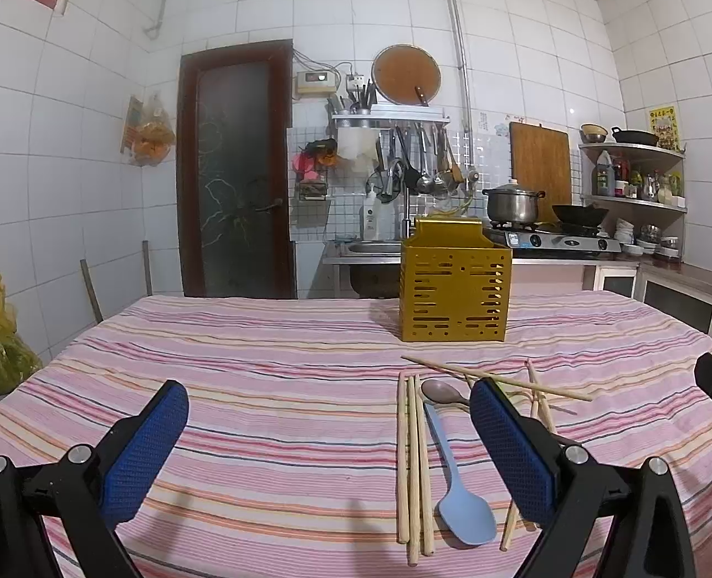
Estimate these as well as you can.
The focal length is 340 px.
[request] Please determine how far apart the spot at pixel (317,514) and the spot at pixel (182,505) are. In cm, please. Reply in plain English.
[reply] Straight-line distance, the spot at pixel (317,514) to the spot at pixel (182,505): 8.9 centimeters.
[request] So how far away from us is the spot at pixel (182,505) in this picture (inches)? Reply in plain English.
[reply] The camera sees the spot at pixel (182,505) at a depth of 6.6 inches.
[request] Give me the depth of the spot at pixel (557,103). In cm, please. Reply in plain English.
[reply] The depth of the spot at pixel (557,103) is 160.8 centimeters.
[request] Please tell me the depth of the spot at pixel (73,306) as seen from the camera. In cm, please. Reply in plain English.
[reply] The estimated depth of the spot at pixel (73,306) from the camera is 107.8 centimeters.
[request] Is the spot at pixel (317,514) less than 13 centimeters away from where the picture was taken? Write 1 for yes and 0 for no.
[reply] 0
